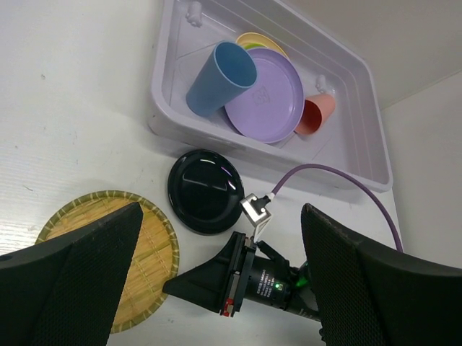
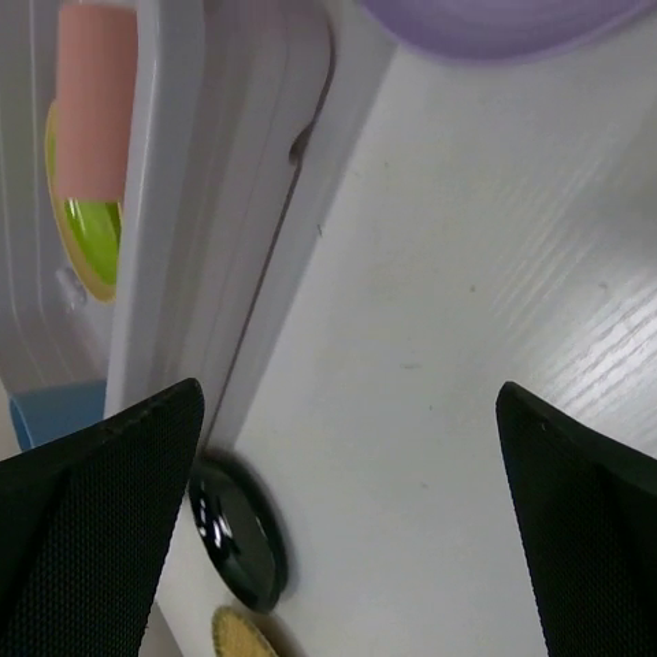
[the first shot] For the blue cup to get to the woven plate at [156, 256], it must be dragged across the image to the left.
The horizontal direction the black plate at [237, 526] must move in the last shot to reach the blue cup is left.
